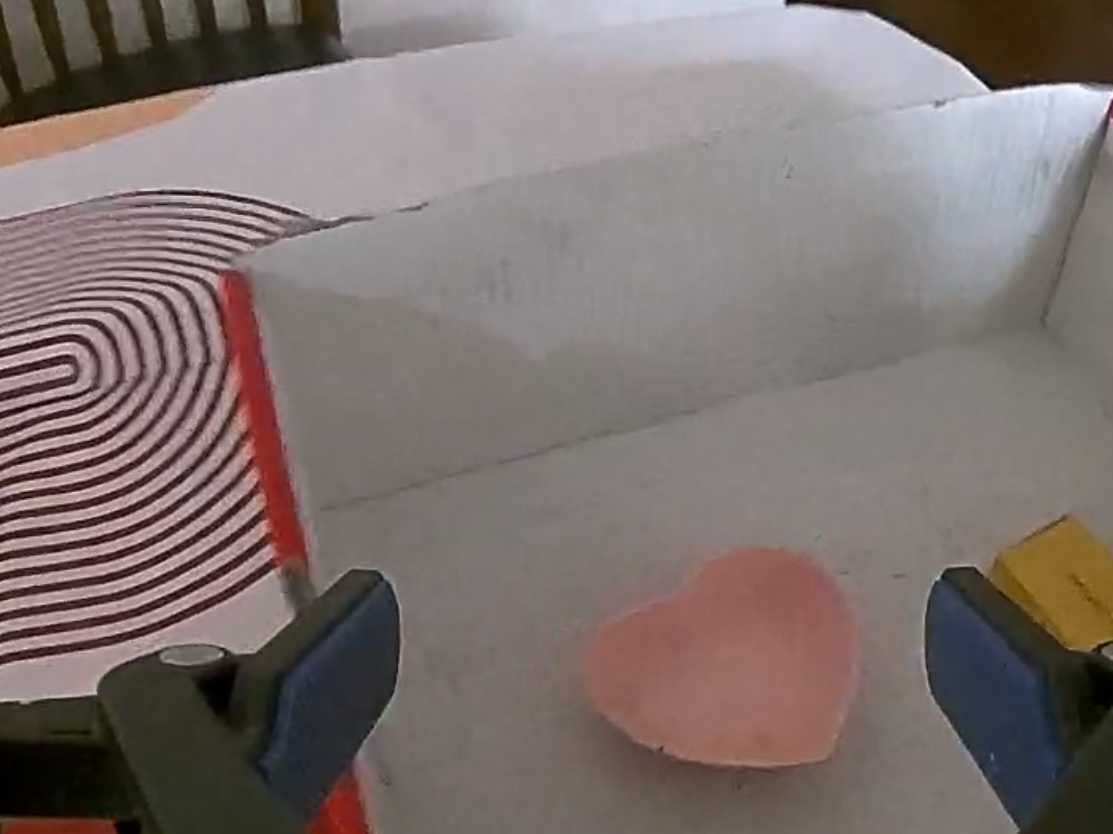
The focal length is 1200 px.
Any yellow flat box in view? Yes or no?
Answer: yes
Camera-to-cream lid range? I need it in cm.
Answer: The camera can't see the cream lid from here.
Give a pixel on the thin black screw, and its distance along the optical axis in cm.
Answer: I'd need a view that shows the thin black screw, and this one doesn't.
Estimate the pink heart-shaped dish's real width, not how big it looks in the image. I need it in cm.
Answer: Looks like 7 cm.
